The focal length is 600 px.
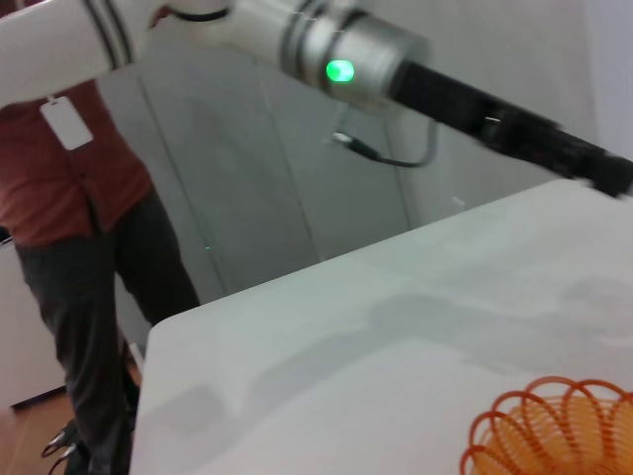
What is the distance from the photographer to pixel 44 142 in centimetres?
114.8

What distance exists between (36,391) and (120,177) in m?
1.566

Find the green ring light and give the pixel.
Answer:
(341, 72)

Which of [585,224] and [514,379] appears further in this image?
[585,224]

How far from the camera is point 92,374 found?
1395 mm

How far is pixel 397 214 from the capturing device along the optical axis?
7.599ft

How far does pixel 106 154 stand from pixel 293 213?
97.8cm

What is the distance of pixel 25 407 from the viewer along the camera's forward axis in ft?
7.903

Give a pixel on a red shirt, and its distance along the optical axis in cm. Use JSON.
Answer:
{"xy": [69, 168], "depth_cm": 120.1}

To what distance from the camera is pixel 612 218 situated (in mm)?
701

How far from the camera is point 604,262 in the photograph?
0.617 meters

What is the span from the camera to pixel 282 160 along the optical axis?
209.8 cm

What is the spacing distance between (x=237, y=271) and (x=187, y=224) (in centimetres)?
26.1

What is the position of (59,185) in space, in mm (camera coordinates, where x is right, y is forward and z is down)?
(-522, 1199, -107)

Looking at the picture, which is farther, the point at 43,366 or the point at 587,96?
the point at 43,366

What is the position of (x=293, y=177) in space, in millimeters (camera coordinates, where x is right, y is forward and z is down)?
(-107, 2143, -221)

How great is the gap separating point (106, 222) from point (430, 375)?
97.2 cm

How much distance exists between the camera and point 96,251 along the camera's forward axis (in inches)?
51.03

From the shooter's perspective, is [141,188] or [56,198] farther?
[141,188]
